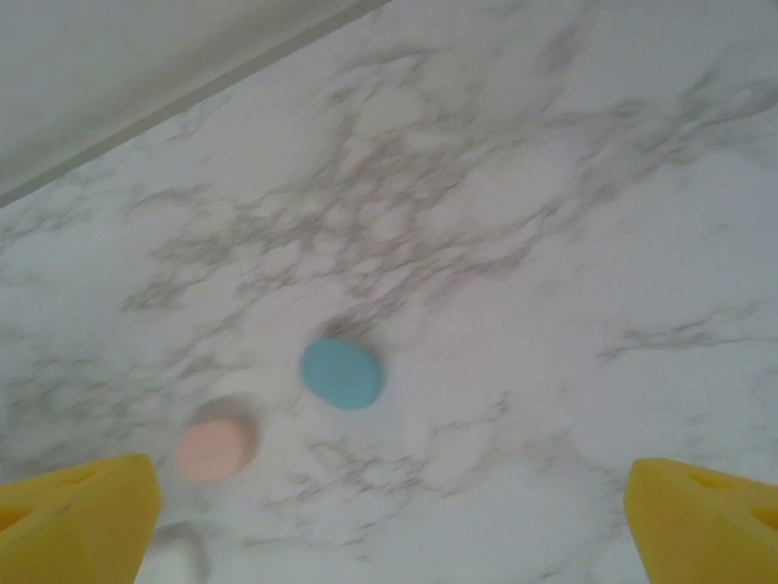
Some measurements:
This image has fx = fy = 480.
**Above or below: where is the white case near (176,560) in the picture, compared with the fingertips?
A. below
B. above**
A

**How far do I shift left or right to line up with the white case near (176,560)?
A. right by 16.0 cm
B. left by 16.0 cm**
B

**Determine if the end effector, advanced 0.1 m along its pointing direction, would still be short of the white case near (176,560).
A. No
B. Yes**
B

